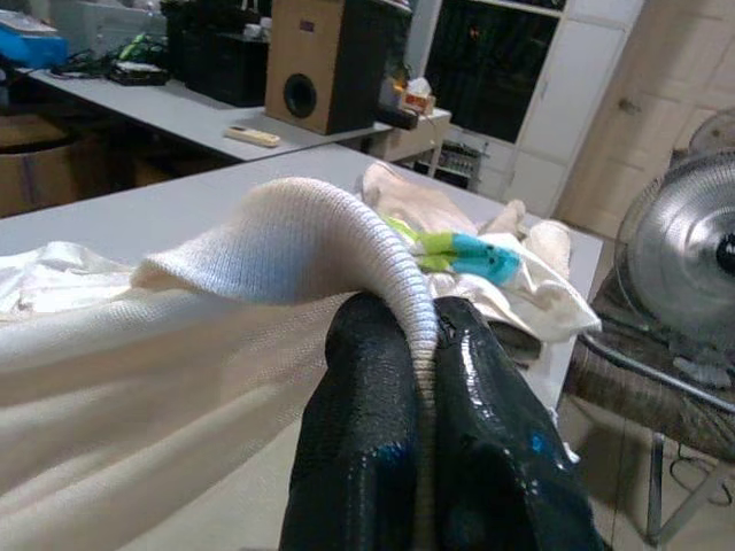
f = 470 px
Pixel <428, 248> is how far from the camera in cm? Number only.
61
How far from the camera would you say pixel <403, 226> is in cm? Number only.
69
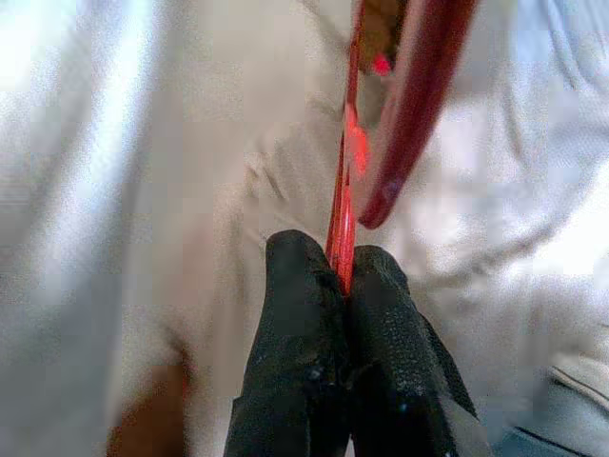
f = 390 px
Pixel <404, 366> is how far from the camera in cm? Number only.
6
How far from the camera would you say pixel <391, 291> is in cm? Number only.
7
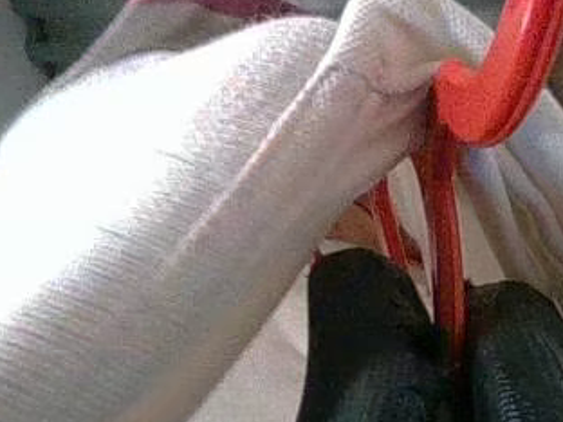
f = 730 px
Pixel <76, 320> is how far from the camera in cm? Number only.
6
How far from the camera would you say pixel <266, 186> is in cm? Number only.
7
